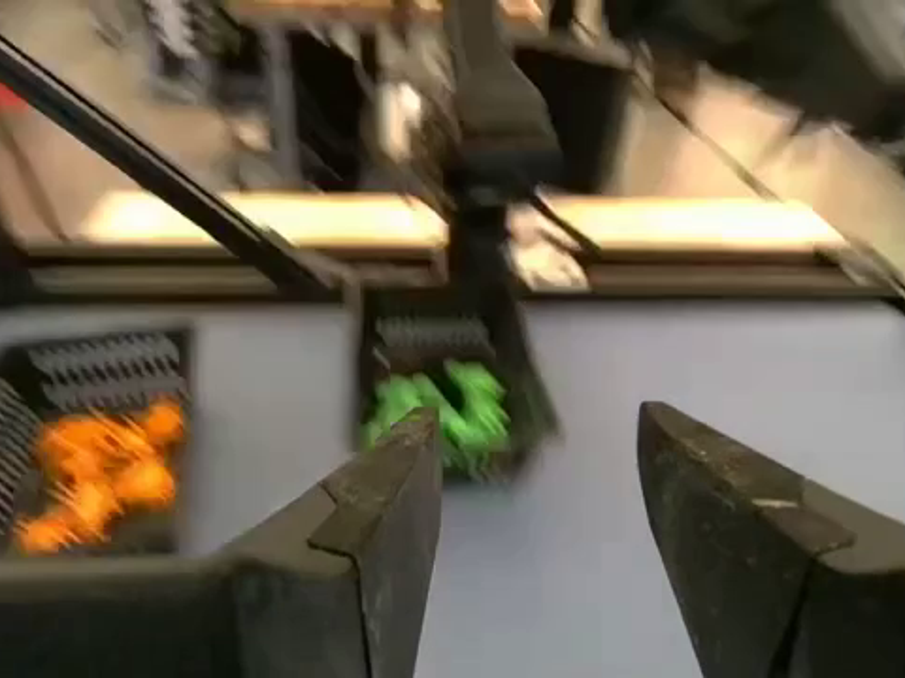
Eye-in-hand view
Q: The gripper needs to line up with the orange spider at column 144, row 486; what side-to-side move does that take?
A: 7.5 in left
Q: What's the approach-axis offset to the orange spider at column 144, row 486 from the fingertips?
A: 7.1 in
